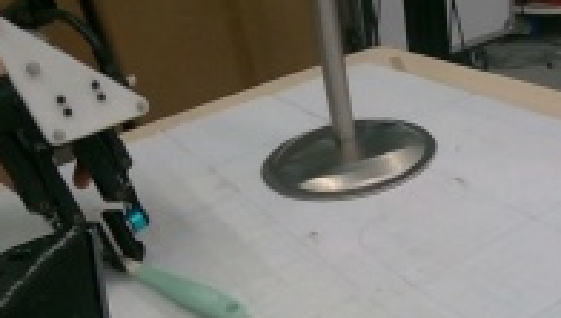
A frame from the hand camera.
Prompt: Tell me how far it is between the green handle @ 193,296 and the point at 198,27.
A. 1829mm B. 2862mm C. 747mm D. 1169mm
Response: A

Prompt: What distance separates the point at 30,47 from the point at 376,276?
A. 366mm B. 228mm
Response: B

Prompt: From where this photo was taken, how far away is the green handle @ 193,296?
A. 609mm B. 374mm C. 141mm D. 230mm
Response: B

Prompt: Please report the distance between the lens and the point at 376,276.
A. 370mm B. 705mm
Response: A

Prompt: Where along the depth axis is the point at 30,38, counting from the camera?
A. 340mm B. 1636mm C. 746mm
Response: A

Prompt: Give the depth of the point at 327,287 relative to the camera.
A. 533mm B. 258mm C. 180mm D. 371mm
Response: D

Prompt: Estimate the distance that separates the point at 201,35 and the point at 30,38.
A. 1826mm B. 1055mm
Response: A

Prompt: Compute the depth of the point at 30,47 in camera coordinates.
A. 697mm B. 1428mm C. 340mm
Response: C

